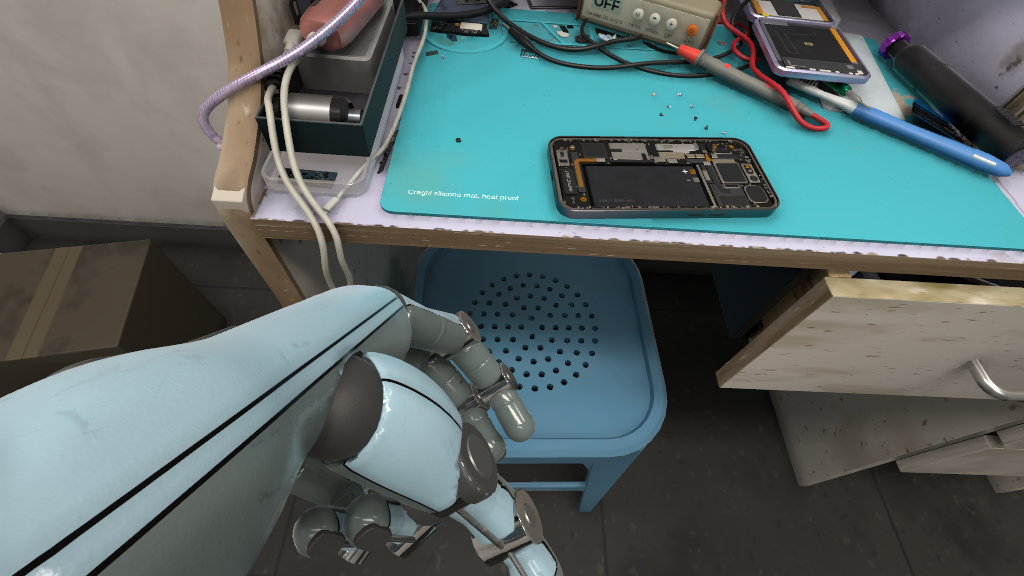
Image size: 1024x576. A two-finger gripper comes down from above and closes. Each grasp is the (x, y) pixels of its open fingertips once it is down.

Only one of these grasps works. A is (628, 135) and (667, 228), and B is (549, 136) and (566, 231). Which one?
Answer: A

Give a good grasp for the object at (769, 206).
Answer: [[642, 135], [676, 229]]

